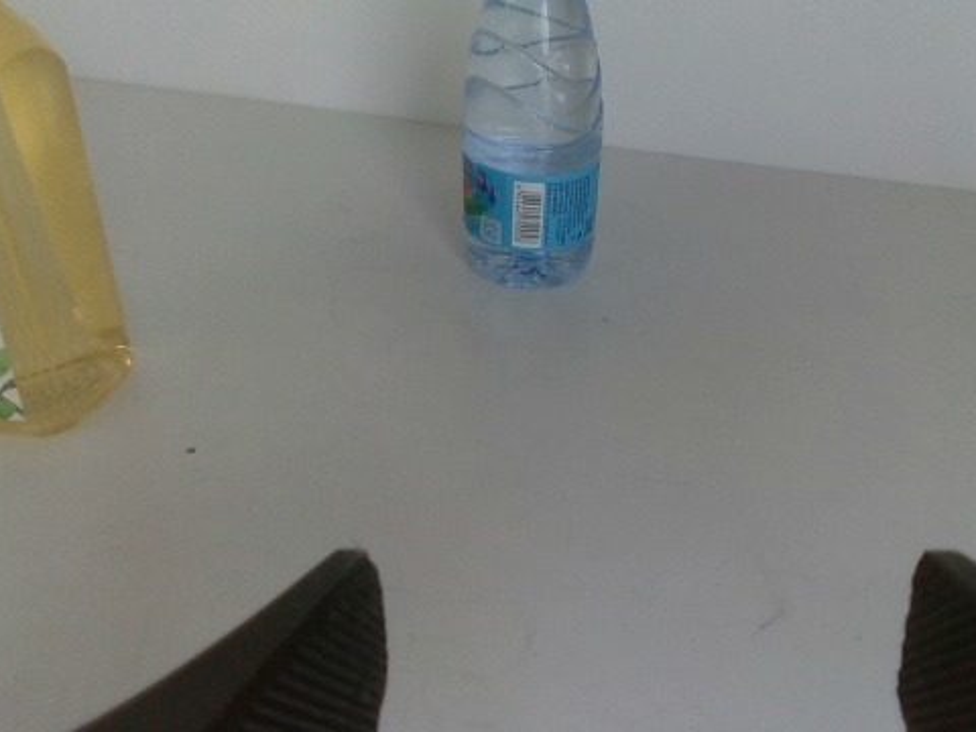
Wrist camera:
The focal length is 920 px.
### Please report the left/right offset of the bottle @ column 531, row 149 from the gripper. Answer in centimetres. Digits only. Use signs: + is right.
-3.7

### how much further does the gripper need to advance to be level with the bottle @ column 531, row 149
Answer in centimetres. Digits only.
30.8

